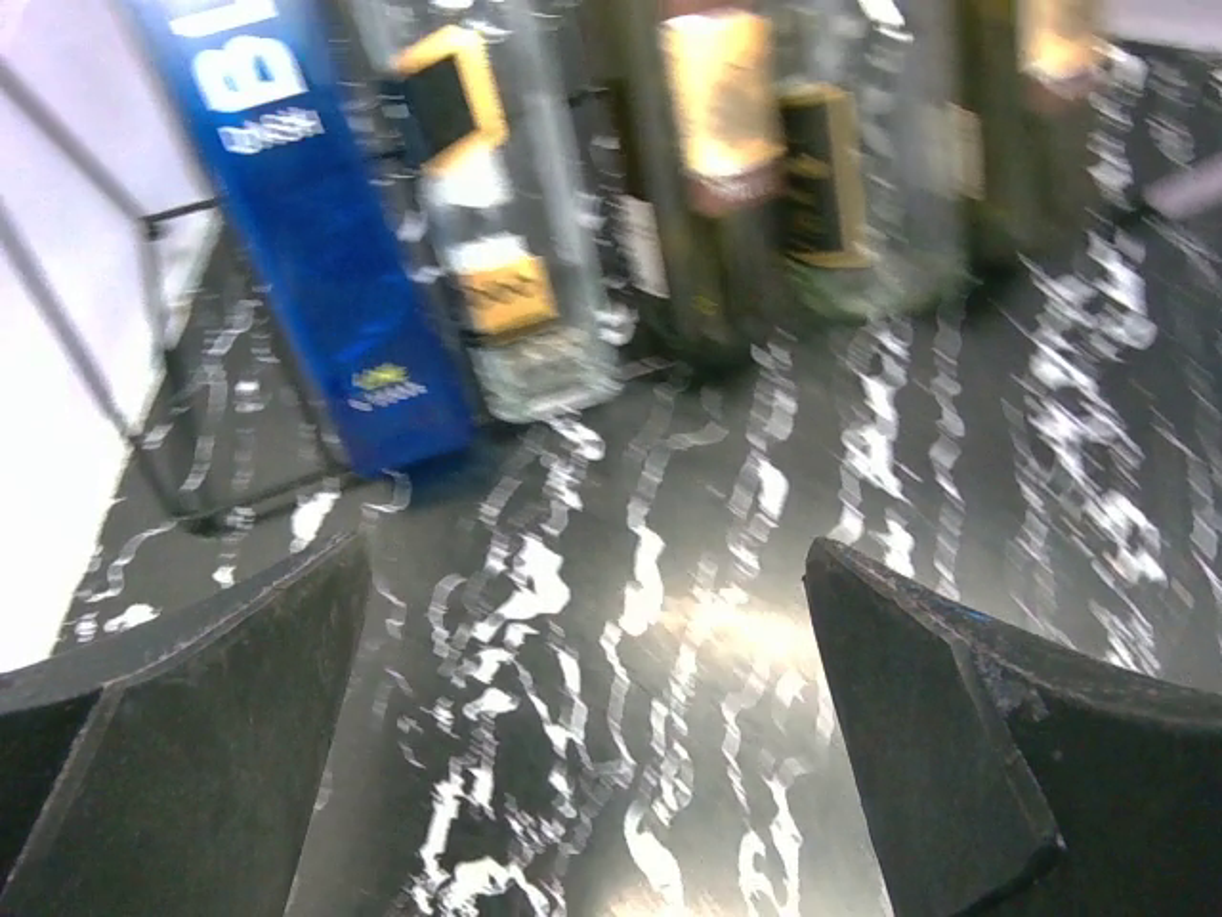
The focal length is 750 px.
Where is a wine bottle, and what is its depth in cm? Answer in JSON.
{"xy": [684, 65], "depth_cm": 30.2}
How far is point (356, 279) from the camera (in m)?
0.313
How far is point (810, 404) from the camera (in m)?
0.405
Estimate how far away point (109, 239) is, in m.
0.426
